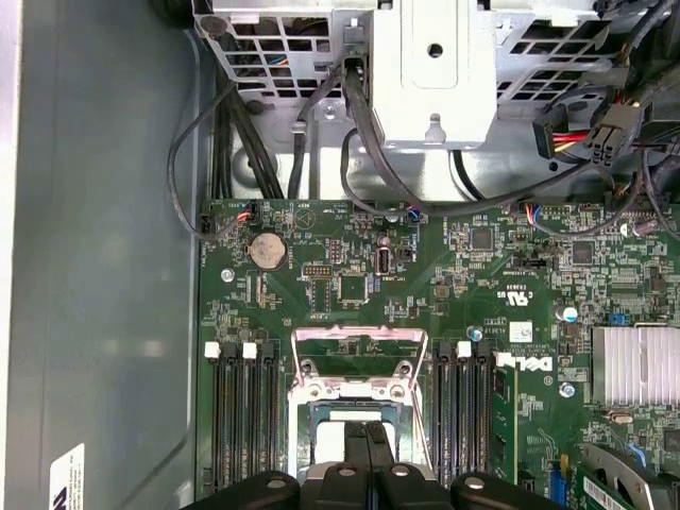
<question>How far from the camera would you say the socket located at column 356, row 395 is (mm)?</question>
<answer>234 mm</answer>
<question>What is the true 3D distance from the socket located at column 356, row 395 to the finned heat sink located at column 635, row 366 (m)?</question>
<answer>0.155 m</answer>
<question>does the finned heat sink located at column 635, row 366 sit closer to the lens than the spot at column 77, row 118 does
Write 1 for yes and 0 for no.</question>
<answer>0</answer>
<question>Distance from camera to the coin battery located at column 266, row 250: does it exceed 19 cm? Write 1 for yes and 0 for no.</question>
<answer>1</answer>
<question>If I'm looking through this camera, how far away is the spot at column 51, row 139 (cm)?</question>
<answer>12.2 cm</answer>
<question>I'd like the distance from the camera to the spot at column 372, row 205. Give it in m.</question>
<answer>0.242 m</answer>
